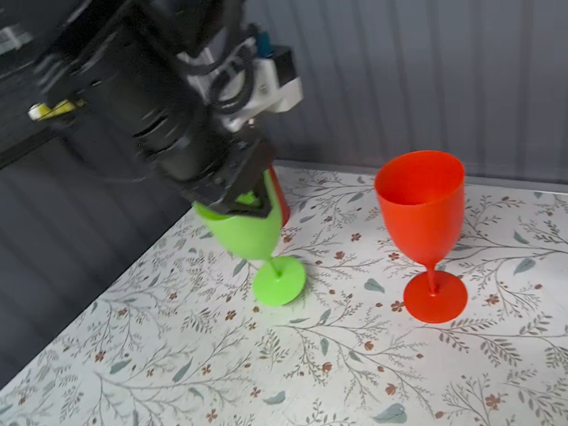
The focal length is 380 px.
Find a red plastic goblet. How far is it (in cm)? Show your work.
Location: (419, 181)
Opposite edges: (419, 152), (422, 321)
Apparent size = √((422 − 419)² + (321 − 152)²) = 169 px
Actual size ≈ 18.5 cm
Depth = focal length × actual size / apparent size = 380 × 18.5 / 169 = 41.6 cm
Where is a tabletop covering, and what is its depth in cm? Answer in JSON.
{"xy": [322, 408], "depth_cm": 40.1}
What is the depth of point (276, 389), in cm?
43.5
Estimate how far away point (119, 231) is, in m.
0.725
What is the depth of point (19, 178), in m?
0.586
